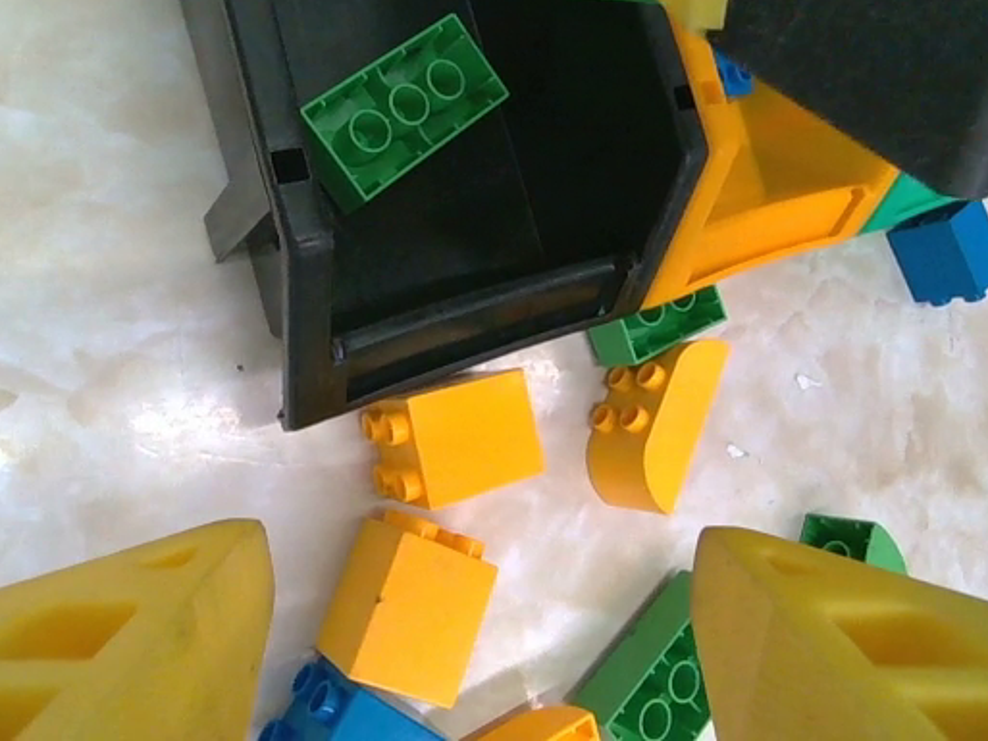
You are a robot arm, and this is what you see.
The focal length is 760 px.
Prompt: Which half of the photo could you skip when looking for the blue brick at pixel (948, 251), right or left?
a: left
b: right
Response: a

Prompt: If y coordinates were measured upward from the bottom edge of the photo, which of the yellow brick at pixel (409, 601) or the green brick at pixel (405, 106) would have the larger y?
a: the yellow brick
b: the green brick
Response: b

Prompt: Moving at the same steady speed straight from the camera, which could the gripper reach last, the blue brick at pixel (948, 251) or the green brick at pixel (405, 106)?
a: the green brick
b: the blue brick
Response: b

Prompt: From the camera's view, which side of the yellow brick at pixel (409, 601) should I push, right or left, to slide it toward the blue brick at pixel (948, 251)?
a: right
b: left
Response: b

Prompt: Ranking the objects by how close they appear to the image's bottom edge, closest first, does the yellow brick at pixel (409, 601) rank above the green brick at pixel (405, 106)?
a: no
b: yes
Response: b

